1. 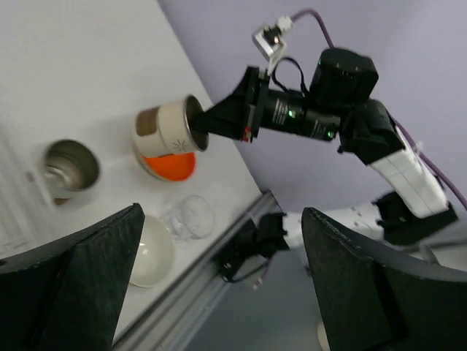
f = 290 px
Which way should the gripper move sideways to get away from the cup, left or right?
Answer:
Right
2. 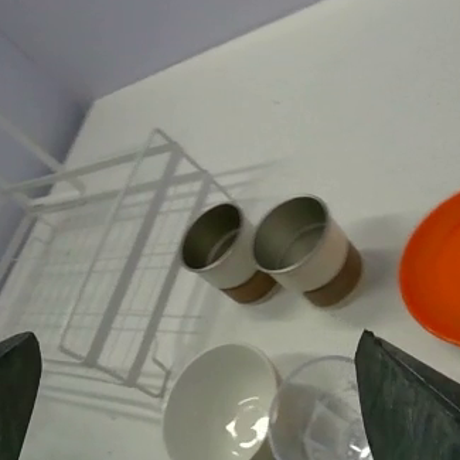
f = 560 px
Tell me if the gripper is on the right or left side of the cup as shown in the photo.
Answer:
Left
